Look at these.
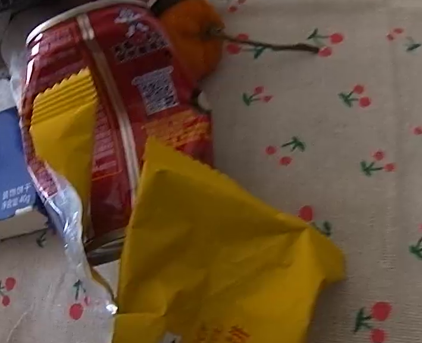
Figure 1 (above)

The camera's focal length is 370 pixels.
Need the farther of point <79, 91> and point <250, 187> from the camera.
point <250, 187>
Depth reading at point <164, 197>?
105 mm
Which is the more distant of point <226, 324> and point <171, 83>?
point <171, 83>
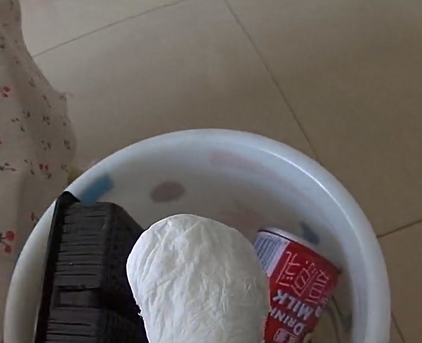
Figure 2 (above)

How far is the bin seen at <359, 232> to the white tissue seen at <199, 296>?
110 mm
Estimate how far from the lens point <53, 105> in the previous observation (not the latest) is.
124 mm
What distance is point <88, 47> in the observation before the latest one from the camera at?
124 mm
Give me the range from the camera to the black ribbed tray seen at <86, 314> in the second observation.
180 mm
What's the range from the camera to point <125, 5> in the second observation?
873 mm
